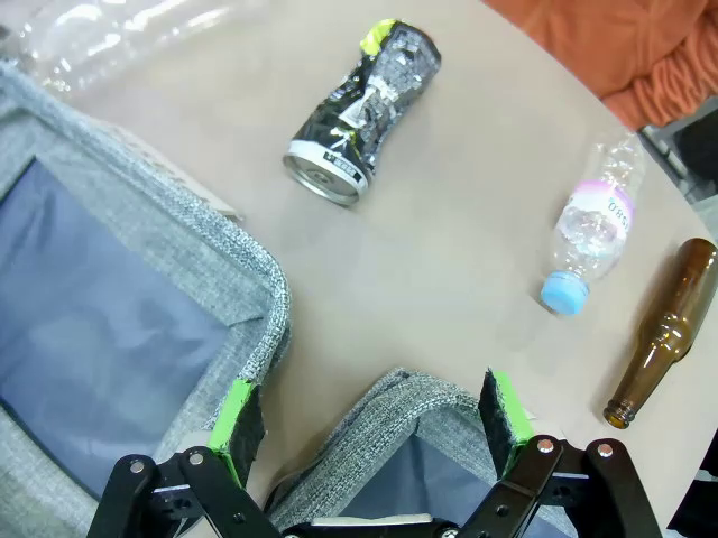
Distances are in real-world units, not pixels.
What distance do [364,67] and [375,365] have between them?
0.195 metres

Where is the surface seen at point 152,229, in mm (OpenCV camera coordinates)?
(-135, -31, 240)

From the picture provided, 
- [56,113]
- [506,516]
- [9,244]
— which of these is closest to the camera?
[506,516]

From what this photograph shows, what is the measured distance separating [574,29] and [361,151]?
1.464 ft

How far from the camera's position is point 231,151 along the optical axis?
265mm

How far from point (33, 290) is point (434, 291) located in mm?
290

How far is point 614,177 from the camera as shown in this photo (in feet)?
0.847

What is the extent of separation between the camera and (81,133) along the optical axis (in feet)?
0.578

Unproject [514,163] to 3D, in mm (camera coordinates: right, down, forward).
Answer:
(121, -90, 295)

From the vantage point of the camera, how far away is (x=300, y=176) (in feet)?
0.874

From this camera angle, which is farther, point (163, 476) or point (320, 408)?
point (320, 408)

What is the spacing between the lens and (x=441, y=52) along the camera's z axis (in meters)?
0.302

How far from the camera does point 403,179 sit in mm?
279

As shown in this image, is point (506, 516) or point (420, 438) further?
point (420, 438)

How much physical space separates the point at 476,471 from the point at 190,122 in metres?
0.318

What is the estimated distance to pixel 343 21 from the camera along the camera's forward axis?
29.3 centimetres

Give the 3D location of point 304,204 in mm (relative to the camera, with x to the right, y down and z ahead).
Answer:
(-37, -49, 267)

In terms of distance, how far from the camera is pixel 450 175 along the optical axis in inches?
11.22

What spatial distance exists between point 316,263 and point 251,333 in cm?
6.2

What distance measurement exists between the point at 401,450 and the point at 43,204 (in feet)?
1.015

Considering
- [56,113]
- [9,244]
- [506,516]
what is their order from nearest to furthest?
[506,516], [56,113], [9,244]

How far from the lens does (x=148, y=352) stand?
0.776 ft

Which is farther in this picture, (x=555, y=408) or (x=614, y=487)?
(x=555, y=408)
